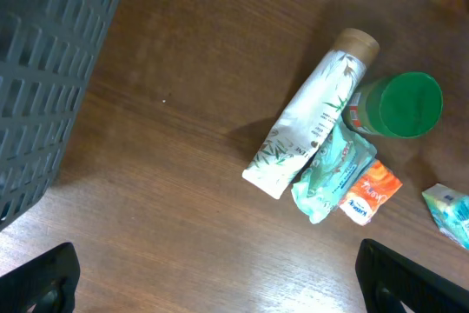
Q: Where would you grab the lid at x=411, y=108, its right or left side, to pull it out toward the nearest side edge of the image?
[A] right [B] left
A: [A]
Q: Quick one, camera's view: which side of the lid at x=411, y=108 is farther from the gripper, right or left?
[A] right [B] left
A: [A]
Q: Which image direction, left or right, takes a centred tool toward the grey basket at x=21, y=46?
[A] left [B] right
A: [A]
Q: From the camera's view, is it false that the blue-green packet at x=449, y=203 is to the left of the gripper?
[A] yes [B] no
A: [A]
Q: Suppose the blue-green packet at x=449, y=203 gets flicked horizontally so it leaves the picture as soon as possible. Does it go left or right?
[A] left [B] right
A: [B]
